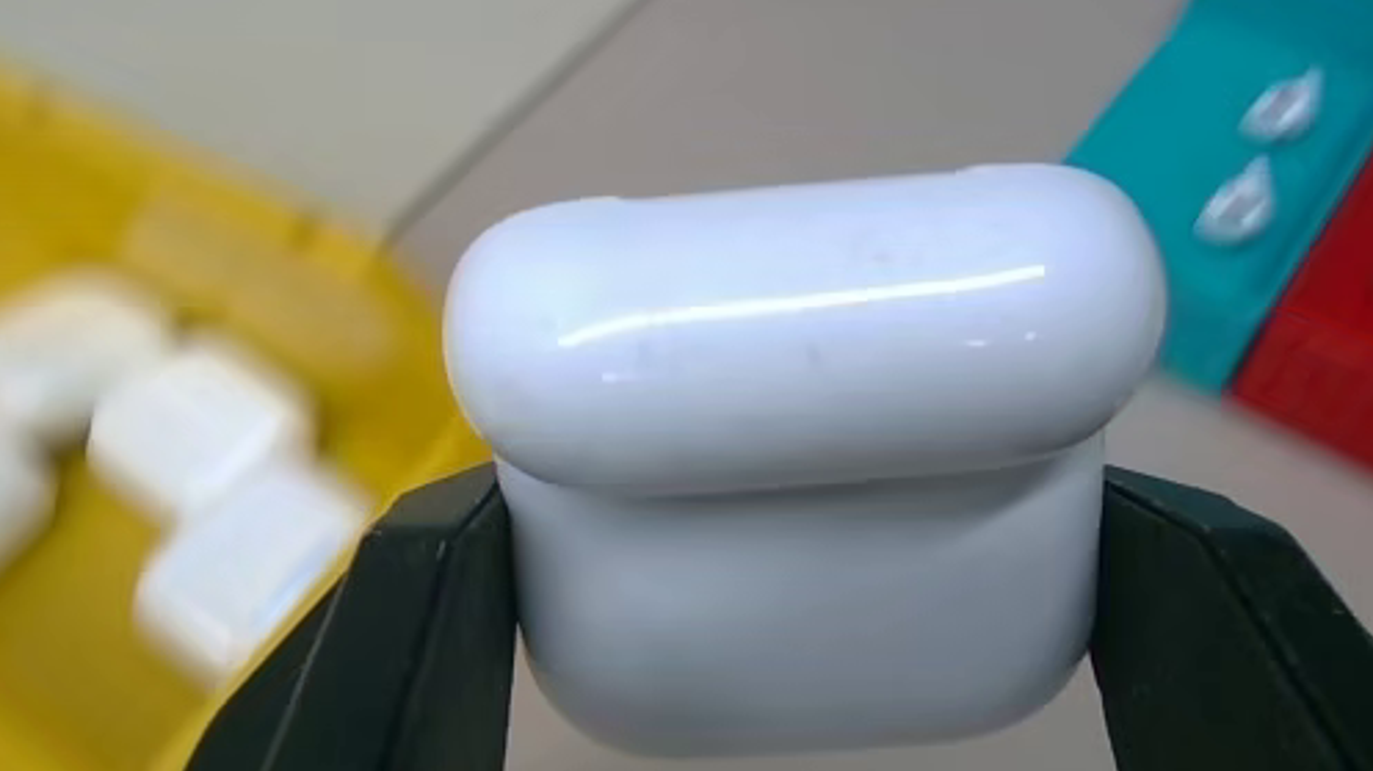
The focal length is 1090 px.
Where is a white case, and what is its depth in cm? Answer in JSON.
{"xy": [808, 465], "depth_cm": 7.7}
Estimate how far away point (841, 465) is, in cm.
7.8
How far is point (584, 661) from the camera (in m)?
0.090
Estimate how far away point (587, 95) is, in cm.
38.2
